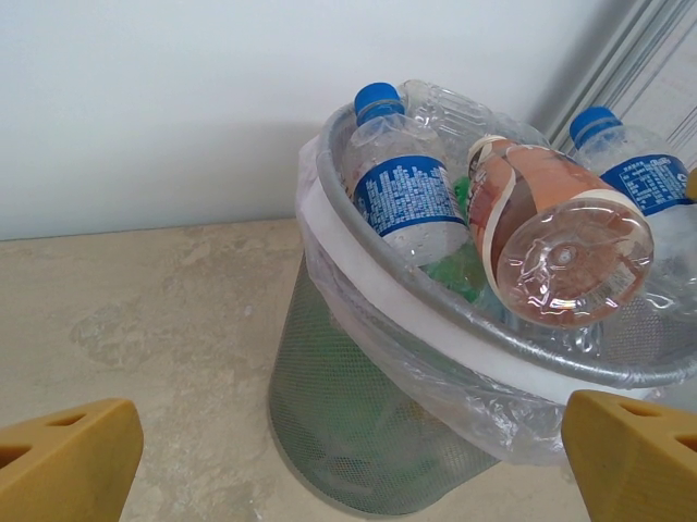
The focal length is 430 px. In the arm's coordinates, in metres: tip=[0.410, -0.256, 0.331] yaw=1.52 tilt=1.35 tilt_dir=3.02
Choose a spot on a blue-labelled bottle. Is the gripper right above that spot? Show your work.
Blue-labelled bottle: pixel (405, 196)
Where the gripper would land: below the picture
Gap right in the picture ≈ 0.037 m
Gap up in the picture ≈ 0.139 m
Picture right, in the arm's axes = (cos(yaw), sin(yaw)) = (cos(1.52), sin(1.52)) = (0.051, 0.999)
Picture up, in the arm's axes = (-sin(yaw), cos(yaw)) = (-0.999, 0.051)
Move = gap right × picture right + gap up × picture up = 0.037 × (0.051, 0.999) + 0.139 × (-0.999, 0.051) = (-0.137, 0.044) m
Goal = tip + move = (0.410, -0.256) + (-0.137, 0.044) = (0.273, -0.212) m
Distance to move = √((-0.137)² + 0.044²) = 0.144 m
Lined up (within 0.02 m)? 0.144 ≥ 0.02, so no
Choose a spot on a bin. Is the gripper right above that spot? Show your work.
Bin: pixel (370, 436)
Where the gripper would land: below the picture
Gap right in the picture ≈ 0.070 m
Gap up in the picture ≈ 0.090 m
Picture right, in the arm's axes = (cos(yaw), sin(yaw)) = (cos(1.52), sin(1.52)) = (0.051, 0.999)
Picture up, in the arm's axes = (-sin(yaw), cos(yaw)) = (-0.999, 0.051)
Move = gap right × picture right + gap up × picture up = 0.070 × (0.051, 0.999) + 0.090 × (-0.999, 0.051) = (-0.086, 0.075) m
Goal = tip + move = (0.410, -0.256) + (-0.086, 0.075) = (0.324, -0.181) m
Distance to move = √((-0.086)² + 0.075²) = 0.114 m
Lined up (within 0.02 m)? 0.114 ≥ 0.02, so no
